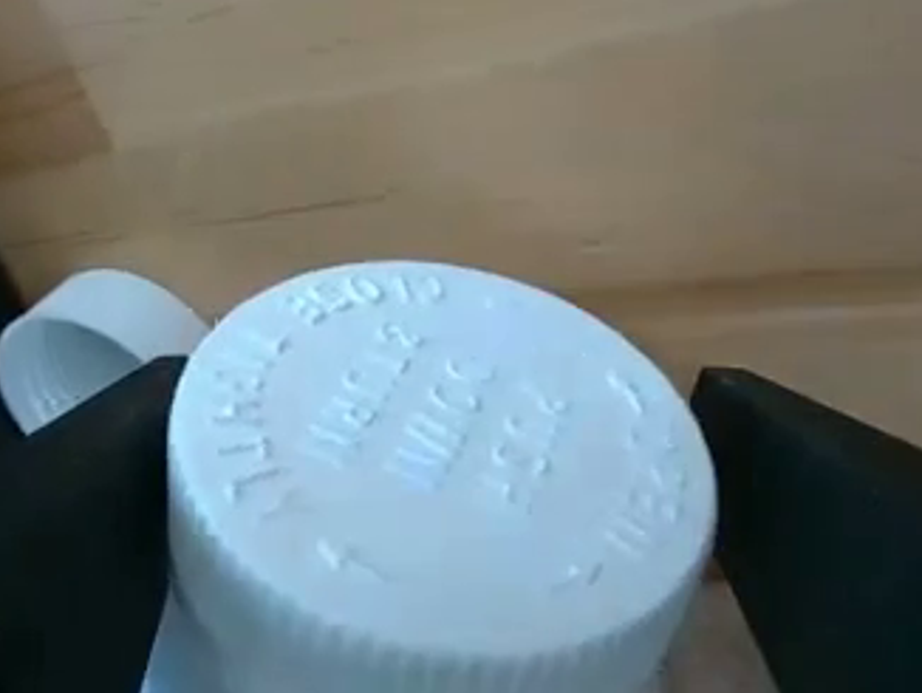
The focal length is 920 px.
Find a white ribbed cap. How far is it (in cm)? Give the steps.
Position in the image: (434, 462)
Edges: (171, 499), (714, 499)
Apparent size = 714 − 171 = 543 px
True size ≈ 4.9 cm
Depth = focal length × true size / apparent size = 920 × 4.9 / 543 = 8.3 cm
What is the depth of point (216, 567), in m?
0.077
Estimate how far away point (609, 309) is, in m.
0.114
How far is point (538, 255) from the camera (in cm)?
11.4
